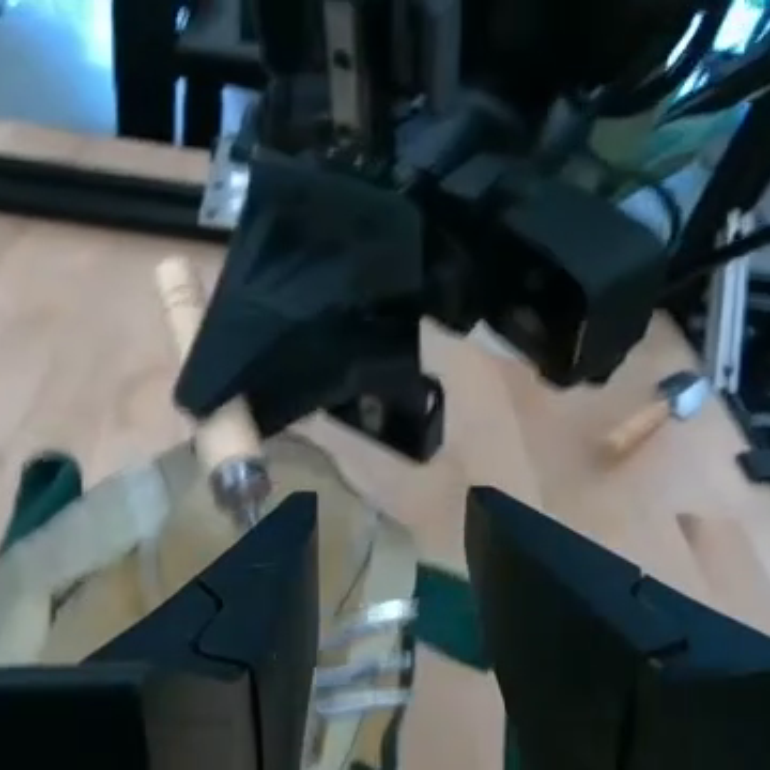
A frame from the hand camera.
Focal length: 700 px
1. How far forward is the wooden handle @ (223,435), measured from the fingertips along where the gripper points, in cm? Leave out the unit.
6.8
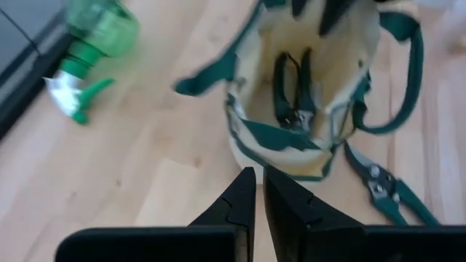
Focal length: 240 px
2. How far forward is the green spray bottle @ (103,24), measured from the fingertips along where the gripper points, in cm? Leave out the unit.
24.7
